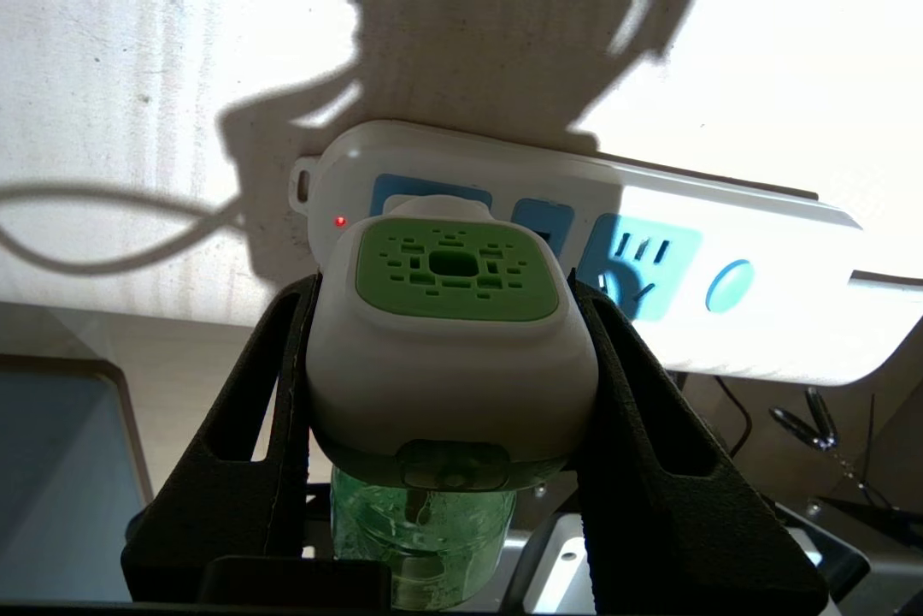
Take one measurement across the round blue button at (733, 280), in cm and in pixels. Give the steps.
Actual size ≈ 1.9 cm
Opposite edges: (713, 311), (747, 260)
Size in the image = sqrt((747 - 713)^2 + (311 - 260)^2) = 61 px
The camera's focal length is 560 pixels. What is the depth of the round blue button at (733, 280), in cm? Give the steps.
Depth = focal length * actual size / size in the image = 560 * 1.9 / 61 = 17.4 cm
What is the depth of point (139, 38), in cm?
16.2
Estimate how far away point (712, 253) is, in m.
0.167
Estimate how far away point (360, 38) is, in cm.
16.1
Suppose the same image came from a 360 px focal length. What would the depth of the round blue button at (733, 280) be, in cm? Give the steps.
Depth = focal length * actual size / size in the image = 360 * 1.9 / 61 = 11.2 cm
